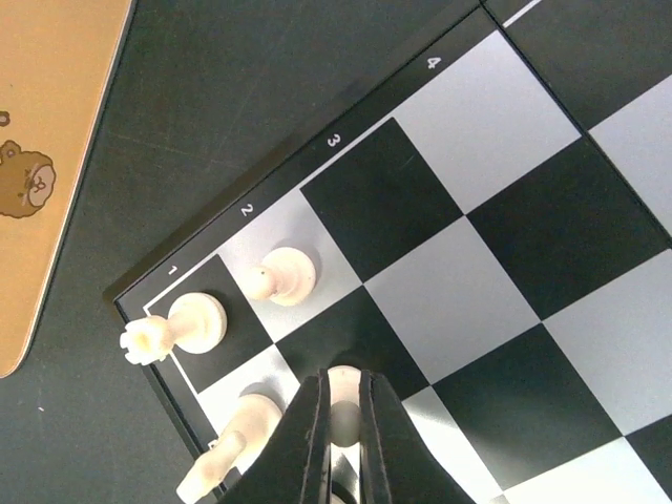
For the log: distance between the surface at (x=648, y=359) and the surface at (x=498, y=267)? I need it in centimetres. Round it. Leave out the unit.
4
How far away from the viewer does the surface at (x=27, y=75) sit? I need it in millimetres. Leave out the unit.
123
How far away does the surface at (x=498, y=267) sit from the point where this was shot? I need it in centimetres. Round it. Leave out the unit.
10
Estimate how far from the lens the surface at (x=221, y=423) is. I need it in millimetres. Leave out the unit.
124
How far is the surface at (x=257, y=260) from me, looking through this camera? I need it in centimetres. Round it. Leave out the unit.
12
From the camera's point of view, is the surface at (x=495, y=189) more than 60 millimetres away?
Yes
